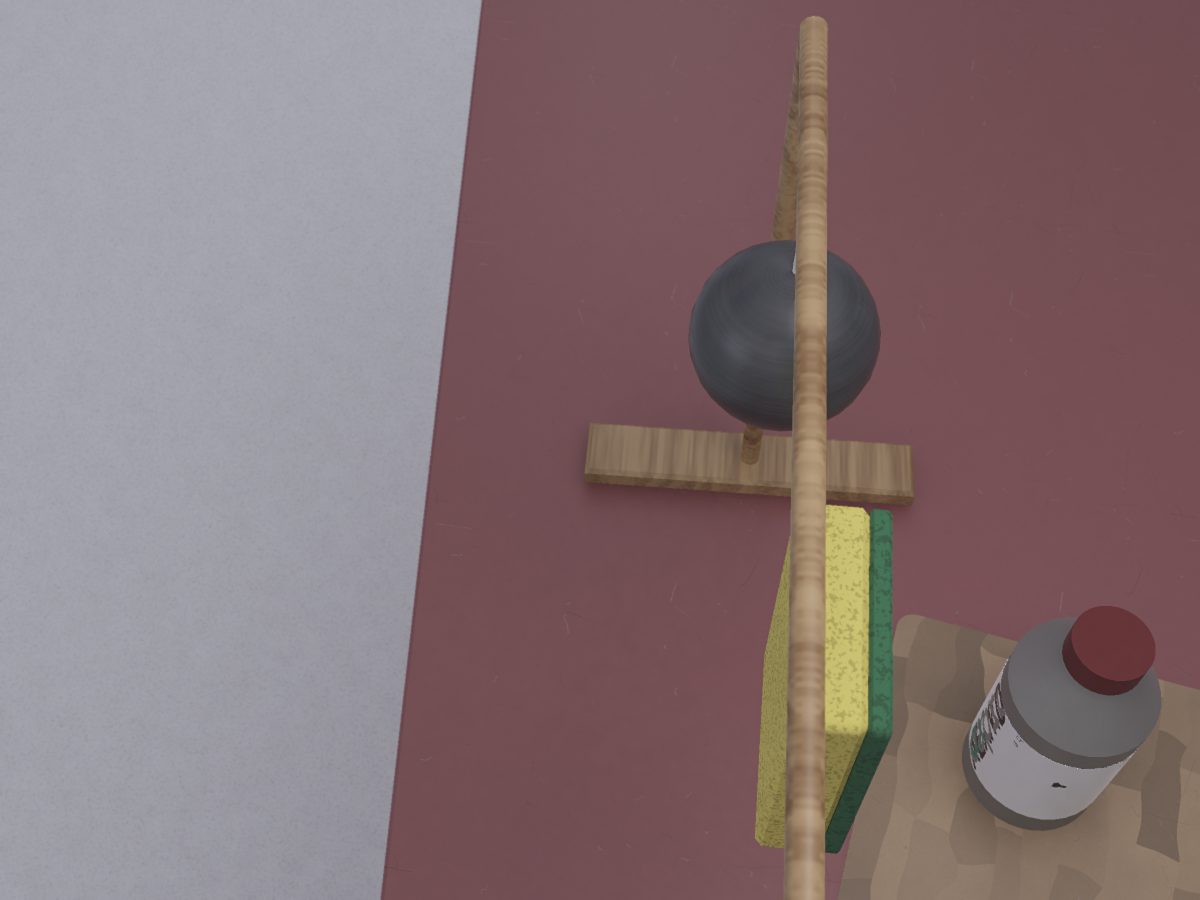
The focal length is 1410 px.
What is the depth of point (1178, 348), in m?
0.74
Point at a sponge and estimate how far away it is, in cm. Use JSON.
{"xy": [846, 675], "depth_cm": 35.6}
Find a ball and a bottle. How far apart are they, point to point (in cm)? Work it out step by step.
Ball: pixel (761, 335), depth: about 46.4 cm
Bottle: pixel (1063, 718), depth: about 52.8 cm
Difference in the image plane: about 18.3 cm
Depth difference = 52.8 - 46.4 = 6.4 cm
Straight-line distance = sqrt(difference in the image plane^2 + depth difference^2) = sqrt(18.3^2 + 6.4^2) = 19.4 cm
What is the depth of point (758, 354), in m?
0.47
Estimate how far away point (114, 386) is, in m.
1.68
